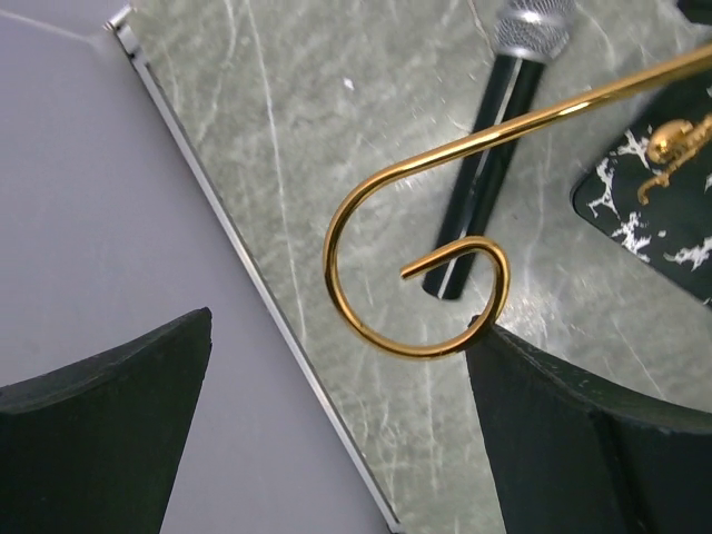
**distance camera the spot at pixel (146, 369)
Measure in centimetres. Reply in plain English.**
I'd say 10.3cm.

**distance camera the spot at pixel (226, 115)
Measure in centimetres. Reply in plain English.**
I'd say 41.2cm.

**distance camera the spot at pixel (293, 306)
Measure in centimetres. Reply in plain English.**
I'd say 44.8cm.

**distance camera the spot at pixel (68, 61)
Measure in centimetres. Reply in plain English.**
I'd say 39.7cm.

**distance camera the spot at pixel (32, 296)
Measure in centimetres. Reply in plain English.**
I'd say 29.6cm.

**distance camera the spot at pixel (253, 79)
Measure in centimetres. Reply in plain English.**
I'd say 39.4cm.

